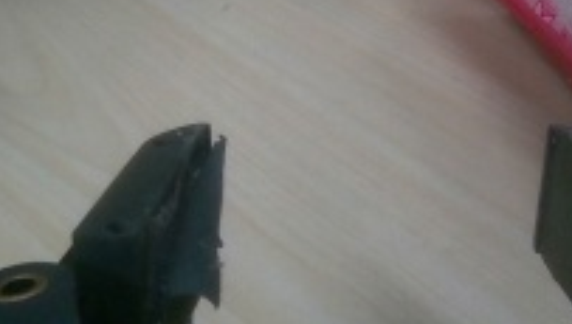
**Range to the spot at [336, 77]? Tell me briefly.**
The distance from the camera to the spot at [336, 77] is 0.181 meters.

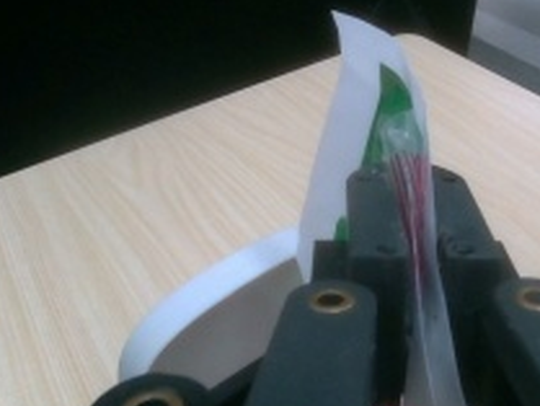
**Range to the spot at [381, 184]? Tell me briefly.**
The distance from the camera to the spot at [381, 184] is 0.100 meters.

